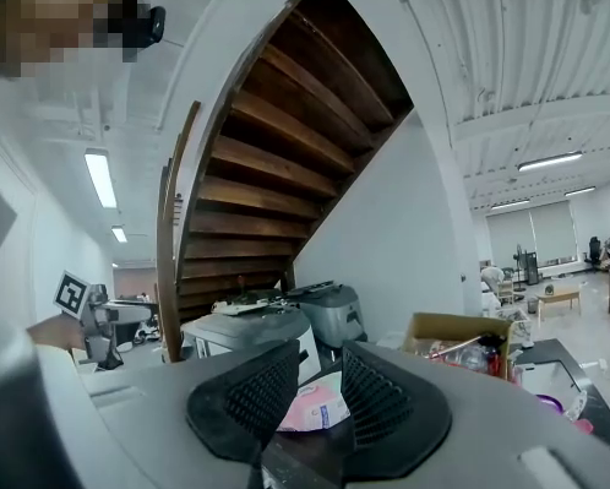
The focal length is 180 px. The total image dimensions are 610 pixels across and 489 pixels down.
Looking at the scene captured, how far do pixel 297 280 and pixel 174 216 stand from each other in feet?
4.766

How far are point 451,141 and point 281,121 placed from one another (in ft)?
5.538

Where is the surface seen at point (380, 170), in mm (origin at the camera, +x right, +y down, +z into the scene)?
(637, -638, 1456)

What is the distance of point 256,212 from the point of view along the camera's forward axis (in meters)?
1.512

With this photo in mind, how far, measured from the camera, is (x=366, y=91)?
0.991m

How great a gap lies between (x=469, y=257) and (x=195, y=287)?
2.649 metres

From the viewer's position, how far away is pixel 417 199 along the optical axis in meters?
1.279

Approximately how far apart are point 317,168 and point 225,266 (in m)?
1.247

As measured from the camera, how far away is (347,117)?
112.7 cm

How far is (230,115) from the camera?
2.695 ft

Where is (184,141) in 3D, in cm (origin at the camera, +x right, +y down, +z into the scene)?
(-83.3, -70.3, 107.4)

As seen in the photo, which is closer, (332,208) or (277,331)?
(277,331)

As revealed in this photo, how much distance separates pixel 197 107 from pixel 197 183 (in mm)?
529

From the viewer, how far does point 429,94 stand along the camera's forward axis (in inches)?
36.39

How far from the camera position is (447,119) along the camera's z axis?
1121mm

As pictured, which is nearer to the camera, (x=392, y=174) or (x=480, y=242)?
(x=392, y=174)

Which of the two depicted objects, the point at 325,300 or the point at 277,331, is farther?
the point at 325,300

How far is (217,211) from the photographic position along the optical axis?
1.324m

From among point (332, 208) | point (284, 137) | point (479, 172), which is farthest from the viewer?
point (479, 172)

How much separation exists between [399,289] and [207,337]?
4.470ft

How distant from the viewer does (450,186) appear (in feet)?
4.092

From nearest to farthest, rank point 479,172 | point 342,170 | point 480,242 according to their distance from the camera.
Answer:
point 342,170
point 479,172
point 480,242

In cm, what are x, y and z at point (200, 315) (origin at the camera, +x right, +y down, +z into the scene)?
(-122.5, 80.9, 193.2)
